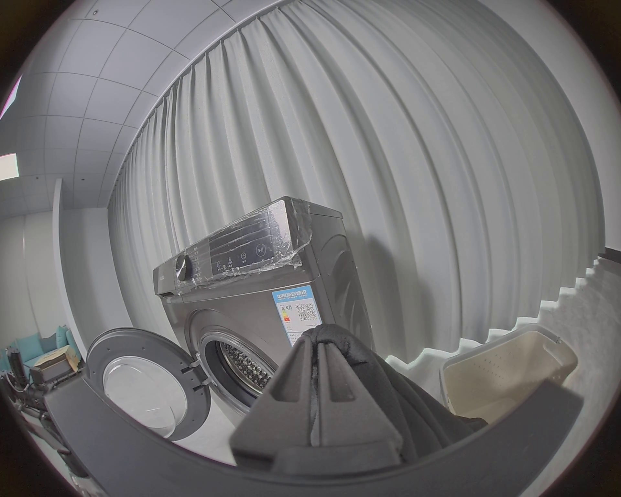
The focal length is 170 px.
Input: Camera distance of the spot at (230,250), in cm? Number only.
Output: 27.5
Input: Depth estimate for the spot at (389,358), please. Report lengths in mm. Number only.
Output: 788
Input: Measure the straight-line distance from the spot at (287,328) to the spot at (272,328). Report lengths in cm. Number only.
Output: 3.1
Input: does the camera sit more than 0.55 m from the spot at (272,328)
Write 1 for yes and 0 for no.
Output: 0
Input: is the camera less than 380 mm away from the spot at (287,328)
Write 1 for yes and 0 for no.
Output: 1
